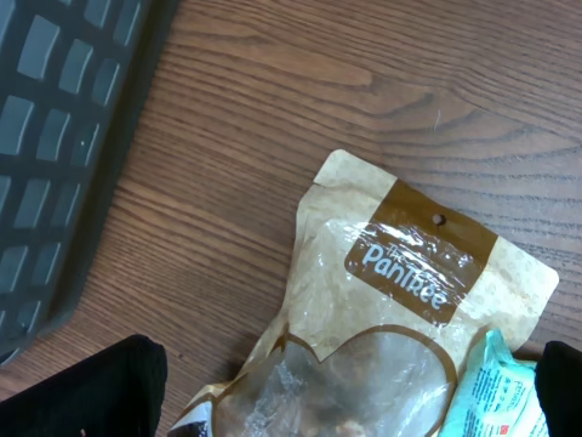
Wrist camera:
Input: Going by the picture, should the tan Panitee pouch located at (409, 279) be shifted left or right to make it less off-centre?
Output: left
Input: A caption banner slides in from one edge of the photo. From which edge, top or bottom, must it come to cover the tan Panitee pouch located at (409, 279) before the teal packet located at (495, 406)?
Output: top
Input: With pixel x growing to the right, is the teal packet located at (495, 406)'s x-coordinate smaller or larger than the gripper's in the camera image?
Output: larger
Input: Would it be wrong to say the gripper is to the left of the teal packet located at (495, 406) in the wrist camera image?
Output: no
